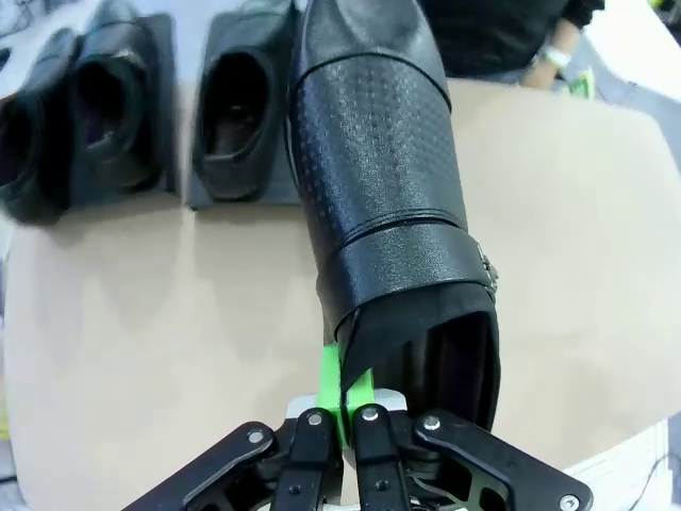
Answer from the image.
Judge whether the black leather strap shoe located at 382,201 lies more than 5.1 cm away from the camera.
Yes.

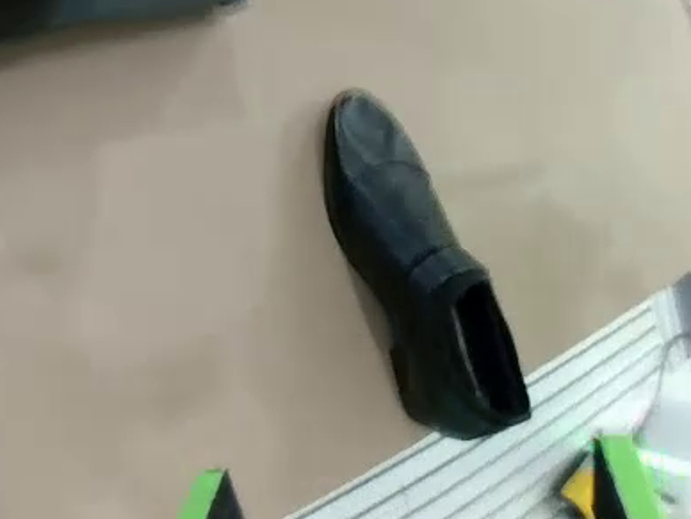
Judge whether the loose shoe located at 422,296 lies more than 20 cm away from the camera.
Yes.

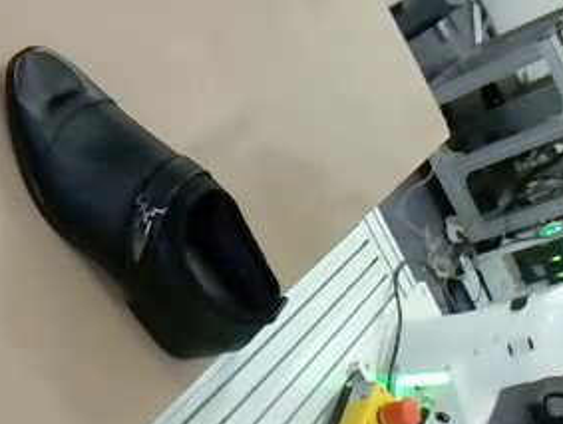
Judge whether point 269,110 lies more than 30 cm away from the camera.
Yes.

